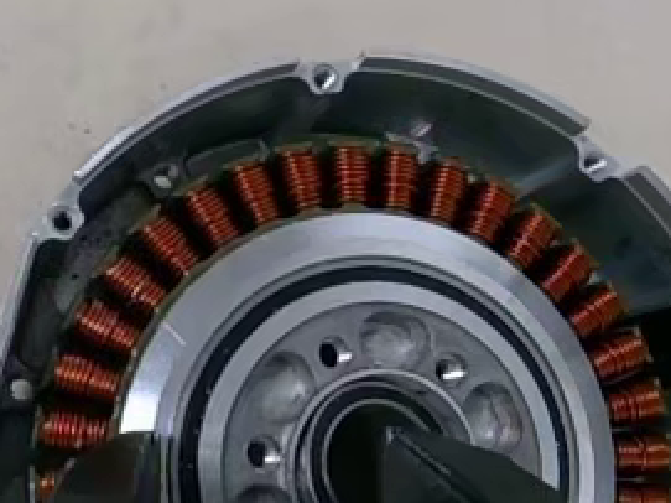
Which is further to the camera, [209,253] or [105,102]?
[105,102]

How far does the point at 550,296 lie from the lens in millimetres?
126

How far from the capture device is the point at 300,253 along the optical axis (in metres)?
0.114

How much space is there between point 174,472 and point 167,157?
0.118ft

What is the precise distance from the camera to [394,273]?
11.8cm

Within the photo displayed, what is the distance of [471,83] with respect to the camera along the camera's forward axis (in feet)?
0.394

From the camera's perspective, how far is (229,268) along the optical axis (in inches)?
4.37

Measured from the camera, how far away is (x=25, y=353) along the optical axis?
0.101m

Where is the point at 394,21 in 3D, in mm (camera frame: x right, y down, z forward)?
(8, -34, 152)

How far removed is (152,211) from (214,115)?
1.3 centimetres

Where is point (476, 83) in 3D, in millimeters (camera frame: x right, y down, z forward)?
(16, -19, 120)

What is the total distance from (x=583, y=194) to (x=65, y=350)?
0.066 meters

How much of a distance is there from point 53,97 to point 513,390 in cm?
7.2

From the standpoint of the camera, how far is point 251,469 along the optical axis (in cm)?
10.6

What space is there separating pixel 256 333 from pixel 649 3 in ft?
0.308

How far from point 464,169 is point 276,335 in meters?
0.033

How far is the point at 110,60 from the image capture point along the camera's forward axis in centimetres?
13.7

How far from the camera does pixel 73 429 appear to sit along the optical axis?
10.3cm

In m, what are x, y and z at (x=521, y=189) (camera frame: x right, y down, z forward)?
(0.023, -0.007, 0.130)
